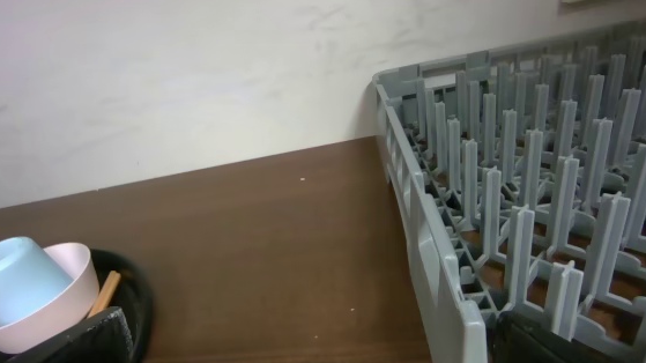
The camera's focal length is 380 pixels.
On which side, left or right, of the fingers is the bowl seen at <16, 336>?
Answer: Left.
Left/right offset of the cup seen at <16, 279> with respect to the end effector? [m]
Answer: Left: 0.25 meters.
Distance of the cup seen at <16, 279> from the lens? [m]
Answer: 0.32 meters.
Give the along-axis distance from the fingertip plane to the bowl seen at <16, 336>. [m]
Answer: 0.16 meters.
